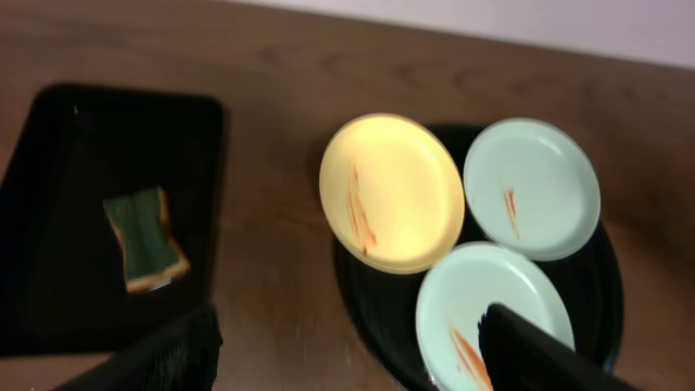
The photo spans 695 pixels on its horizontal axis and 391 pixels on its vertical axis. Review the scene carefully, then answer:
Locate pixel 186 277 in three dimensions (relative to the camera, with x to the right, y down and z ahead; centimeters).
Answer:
(-16.7, 8.2, 35.7)

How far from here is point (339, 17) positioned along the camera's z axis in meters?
0.54

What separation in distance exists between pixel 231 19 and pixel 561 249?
1.776ft

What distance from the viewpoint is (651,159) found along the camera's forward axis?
22.23 inches

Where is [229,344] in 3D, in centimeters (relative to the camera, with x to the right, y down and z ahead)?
(-11.9, 14.6, 34.5)

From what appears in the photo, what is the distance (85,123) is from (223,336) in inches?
11.27

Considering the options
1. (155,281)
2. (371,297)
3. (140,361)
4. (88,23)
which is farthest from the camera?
(88,23)

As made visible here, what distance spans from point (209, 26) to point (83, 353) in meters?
0.41

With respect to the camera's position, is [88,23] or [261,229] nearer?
[261,229]

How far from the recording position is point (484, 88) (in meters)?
0.55

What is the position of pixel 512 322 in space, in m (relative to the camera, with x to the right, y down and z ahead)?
(0.036, 0.028, 0.078)

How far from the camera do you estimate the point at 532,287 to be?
16.59 inches

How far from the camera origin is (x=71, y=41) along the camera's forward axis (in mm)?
433

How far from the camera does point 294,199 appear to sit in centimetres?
41.5

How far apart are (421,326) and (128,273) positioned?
0.29 meters

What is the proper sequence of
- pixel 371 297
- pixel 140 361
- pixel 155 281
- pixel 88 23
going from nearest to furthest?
pixel 140 361, pixel 155 281, pixel 371 297, pixel 88 23

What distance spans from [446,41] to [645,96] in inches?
15.02

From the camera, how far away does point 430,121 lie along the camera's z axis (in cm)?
50.0

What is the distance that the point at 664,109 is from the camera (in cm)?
62.0

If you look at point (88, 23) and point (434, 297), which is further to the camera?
point (88, 23)

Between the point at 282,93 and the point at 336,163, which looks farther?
the point at 282,93

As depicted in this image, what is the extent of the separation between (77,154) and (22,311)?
0.16 meters

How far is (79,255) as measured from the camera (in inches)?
13.60
